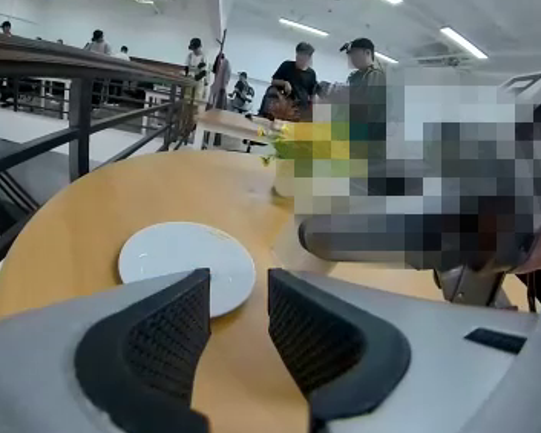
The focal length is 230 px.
Estimate the camera's range to pixel (117, 322). Roughly is fine.

66mm.

How far apart are pixel (449, 244) and pixel (78, 68) in real space, point to point? Roughly is fine.

733mm.

Which one is less deep in the scene, pixel (359, 219) or pixel (78, 68)?

Pixel (359, 219).

What's the z-distance of pixel (449, 244) from the camera? Roughly is fine.

118mm.

pixel (167, 141) further than 4000mm from cam

Nope.

